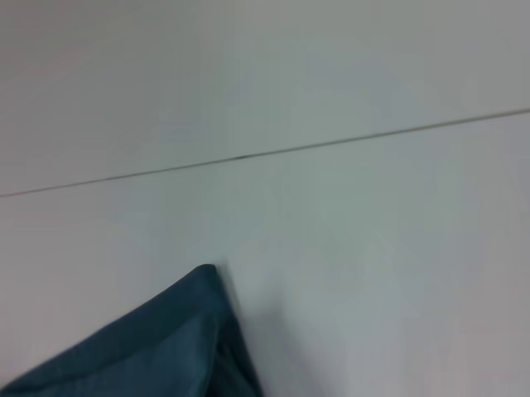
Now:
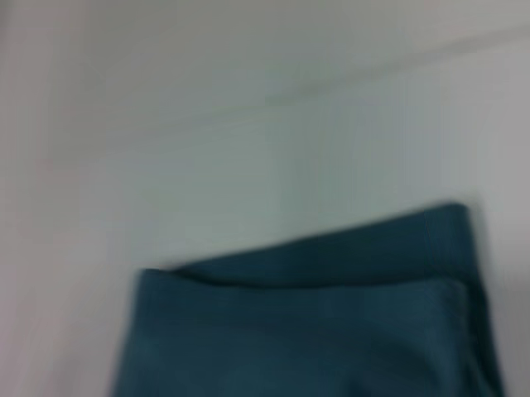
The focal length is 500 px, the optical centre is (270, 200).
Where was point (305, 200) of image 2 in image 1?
[113, 264]
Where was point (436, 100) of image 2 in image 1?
[210, 189]
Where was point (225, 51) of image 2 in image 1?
[59, 128]
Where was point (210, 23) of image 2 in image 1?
[48, 101]
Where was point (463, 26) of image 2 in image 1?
[231, 135]
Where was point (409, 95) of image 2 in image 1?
[193, 183]
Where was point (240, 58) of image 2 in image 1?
[71, 136]
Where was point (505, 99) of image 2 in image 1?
[251, 194]
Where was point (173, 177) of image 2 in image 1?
[4, 238]
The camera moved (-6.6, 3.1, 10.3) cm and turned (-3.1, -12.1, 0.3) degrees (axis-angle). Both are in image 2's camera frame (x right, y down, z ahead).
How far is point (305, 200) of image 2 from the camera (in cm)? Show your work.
Match in image 1: (113, 264)
Lens distortion: small
Corrected for the turn = (113, 264) rotated by (3.1, 12.1, -0.3) degrees = (224, 235)
Disparity in x = 224 − 305 = -81 px
Pixels from centre = 224 − 270 = -46 px
Depth = (focal length × move right − pixels from centre × move ahead) ÷ disparity = (500 × (-6.6) − (-46) × 10.3) ÷ (-81) = (-3300 − (-473.8)) ÷ (-81) = -2826.2 ÷ (-81) = 34.9 cm
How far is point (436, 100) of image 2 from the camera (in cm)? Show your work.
Match in image 1: (210, 189)
Lens distortion: small
Corrected for the turn = (210, 189) rotated by (3.1, 12.1, -0.3) degrees = (316, 162)
Disparity in x = 316 − 436 = -120 px
Pixels from centre = 316 − 270 = 46 px
Depth = (focal length × move right − pixels from centre × move ahead) ÷ disparity = (500 × (-6.6) − 46 × 10.3) ÷ (-120) = (-3300 − 473.8) ÷ (-120) = -3773.8 ÷ (-120) = 31.4 cm
